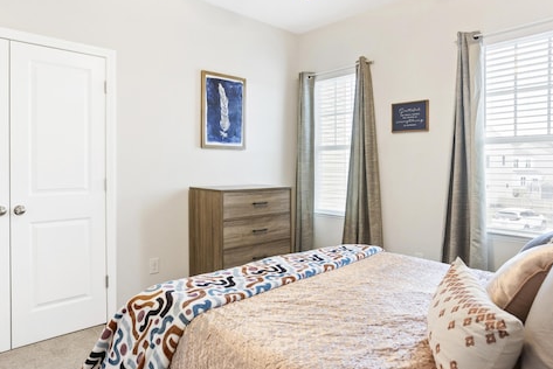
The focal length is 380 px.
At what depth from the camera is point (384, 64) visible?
11.2 ft

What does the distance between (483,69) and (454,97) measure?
0.28 meters

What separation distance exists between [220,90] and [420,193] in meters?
2.00

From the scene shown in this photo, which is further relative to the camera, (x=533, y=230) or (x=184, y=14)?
(x=184, y=14)

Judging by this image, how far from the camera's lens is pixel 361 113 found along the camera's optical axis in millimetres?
3535

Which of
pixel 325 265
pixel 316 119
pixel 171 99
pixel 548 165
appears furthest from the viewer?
pixel 316 119

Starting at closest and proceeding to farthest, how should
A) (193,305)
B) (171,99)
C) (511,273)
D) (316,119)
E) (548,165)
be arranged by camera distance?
(511,273)
(193,305)
(548,165)
(171,99)
(316,119)

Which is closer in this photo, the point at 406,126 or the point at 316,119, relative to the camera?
the point at 406,126

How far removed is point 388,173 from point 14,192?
9.53 feet

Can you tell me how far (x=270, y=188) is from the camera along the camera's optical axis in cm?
330

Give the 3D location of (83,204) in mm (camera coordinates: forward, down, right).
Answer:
(2735, 144, -1394)

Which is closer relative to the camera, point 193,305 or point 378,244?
point 193,305

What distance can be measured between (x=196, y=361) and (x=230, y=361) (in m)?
0.14

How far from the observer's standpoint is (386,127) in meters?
3.46

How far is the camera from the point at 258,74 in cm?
381

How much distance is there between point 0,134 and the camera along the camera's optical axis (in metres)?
2.34

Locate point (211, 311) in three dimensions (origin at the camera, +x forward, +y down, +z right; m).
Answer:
(1.38, 0.45, -0.23)

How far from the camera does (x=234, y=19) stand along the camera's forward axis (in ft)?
11.7

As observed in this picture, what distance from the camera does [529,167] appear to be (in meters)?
2.68

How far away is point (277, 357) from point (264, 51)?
3323mm

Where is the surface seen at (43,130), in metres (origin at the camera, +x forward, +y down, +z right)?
(2.51, -0.37, -1.57)

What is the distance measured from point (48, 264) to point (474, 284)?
260 cm

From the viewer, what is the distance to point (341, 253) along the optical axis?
7.16 ft
